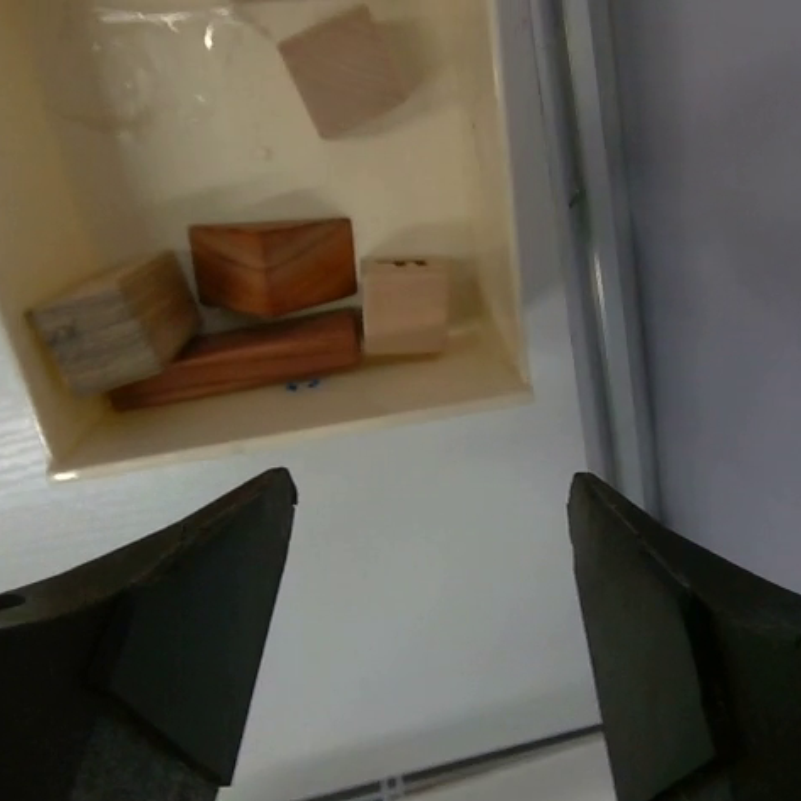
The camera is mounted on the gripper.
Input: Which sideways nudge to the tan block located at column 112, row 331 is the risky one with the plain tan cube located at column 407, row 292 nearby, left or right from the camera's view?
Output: right
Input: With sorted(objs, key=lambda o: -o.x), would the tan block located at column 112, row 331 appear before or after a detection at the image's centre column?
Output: after
